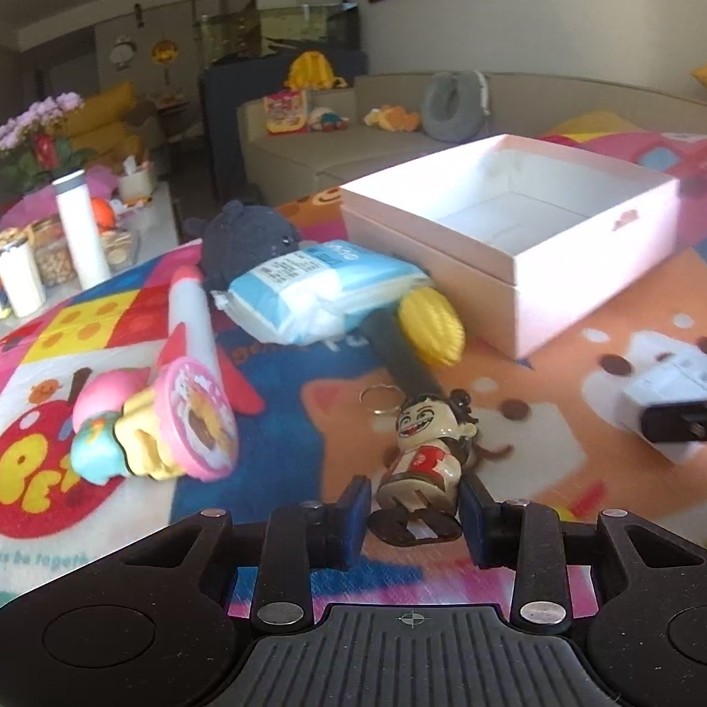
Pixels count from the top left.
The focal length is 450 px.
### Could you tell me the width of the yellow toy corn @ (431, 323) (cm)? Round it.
3

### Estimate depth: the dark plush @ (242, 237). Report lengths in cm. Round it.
28

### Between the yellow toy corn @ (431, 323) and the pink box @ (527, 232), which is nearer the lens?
yellow toy corn

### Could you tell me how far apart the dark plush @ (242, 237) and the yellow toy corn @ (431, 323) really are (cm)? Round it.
15

